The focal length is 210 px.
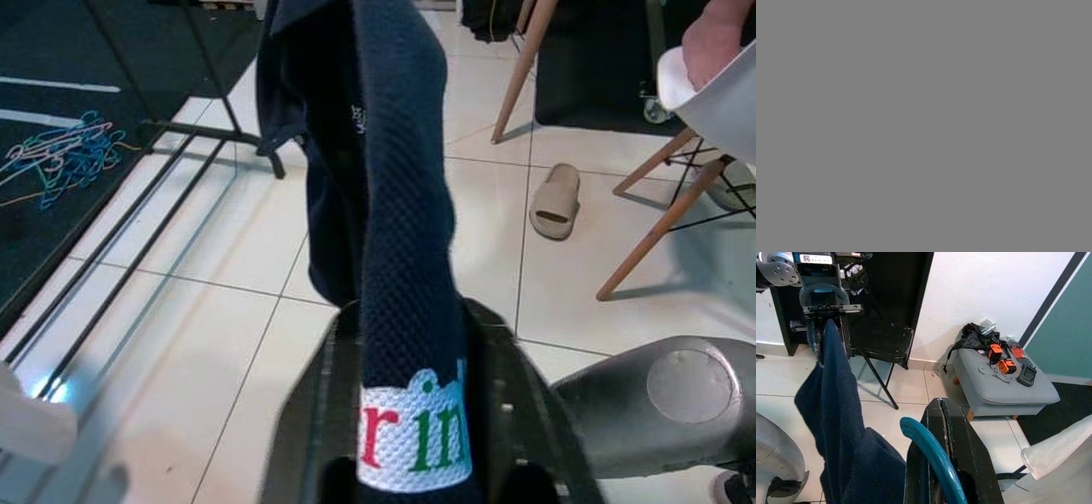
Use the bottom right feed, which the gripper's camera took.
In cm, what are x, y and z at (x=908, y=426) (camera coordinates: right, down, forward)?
(-0.5, 1.8, 7.4)

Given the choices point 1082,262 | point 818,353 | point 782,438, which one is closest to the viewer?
point 818,353

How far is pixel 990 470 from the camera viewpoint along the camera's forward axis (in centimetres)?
6.8

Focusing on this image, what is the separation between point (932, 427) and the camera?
0.247 ft

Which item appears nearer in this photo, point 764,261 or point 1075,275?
point 764,261

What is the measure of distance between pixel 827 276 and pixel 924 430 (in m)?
0.30

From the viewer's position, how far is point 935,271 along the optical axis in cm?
114.9

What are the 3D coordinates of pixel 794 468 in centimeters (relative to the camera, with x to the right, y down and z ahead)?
(-36.0, 26.4, 59.2)

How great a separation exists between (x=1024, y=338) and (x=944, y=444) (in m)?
1.64

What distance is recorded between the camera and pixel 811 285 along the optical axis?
11.30 inches

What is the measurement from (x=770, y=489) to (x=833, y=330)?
2.027 ft

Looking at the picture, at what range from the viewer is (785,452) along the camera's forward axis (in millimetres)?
549

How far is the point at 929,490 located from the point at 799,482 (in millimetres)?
751

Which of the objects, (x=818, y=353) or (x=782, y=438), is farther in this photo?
(x=782, y=438)

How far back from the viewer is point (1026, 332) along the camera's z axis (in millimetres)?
1480

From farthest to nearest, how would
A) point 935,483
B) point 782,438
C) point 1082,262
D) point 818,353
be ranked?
1. point 1082,262
2. point 782,438
3. point 818,353
4. point 935,483

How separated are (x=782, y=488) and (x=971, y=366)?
3.254 feet

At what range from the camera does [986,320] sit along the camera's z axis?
4.536 ft

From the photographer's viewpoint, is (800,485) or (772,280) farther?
(800,485)

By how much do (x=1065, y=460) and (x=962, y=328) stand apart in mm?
975

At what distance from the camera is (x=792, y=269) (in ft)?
1.05

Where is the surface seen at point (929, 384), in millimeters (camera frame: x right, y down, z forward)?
(54, 69, 1538)

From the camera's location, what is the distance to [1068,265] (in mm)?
1187
